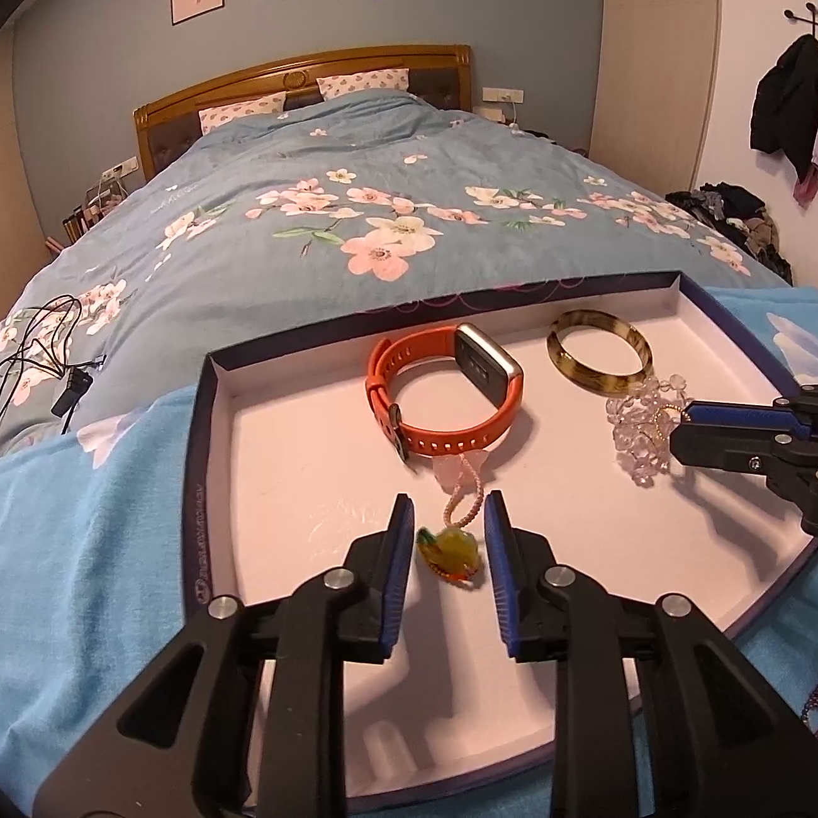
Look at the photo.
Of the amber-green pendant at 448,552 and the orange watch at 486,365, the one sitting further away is the orange watch.
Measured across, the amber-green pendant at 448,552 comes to 19 mm.
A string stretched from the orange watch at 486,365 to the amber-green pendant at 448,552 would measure 85 mm.
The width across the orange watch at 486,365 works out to 64 mm.
